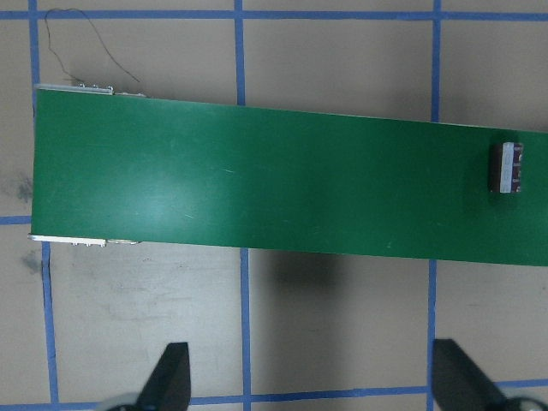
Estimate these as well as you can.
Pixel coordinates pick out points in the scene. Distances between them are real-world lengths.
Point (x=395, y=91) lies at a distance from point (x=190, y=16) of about 0.27 meters.
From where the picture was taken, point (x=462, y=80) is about 0.50 meters away.
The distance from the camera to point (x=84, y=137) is 0.41 meters.
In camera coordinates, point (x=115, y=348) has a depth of 0.50 meters.
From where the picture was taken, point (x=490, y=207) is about 0.44 meters away.
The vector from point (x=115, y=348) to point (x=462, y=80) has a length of 0.55 meters.
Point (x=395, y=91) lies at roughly 0.50 meters from the camera.
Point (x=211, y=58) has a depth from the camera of 0.48 meters.
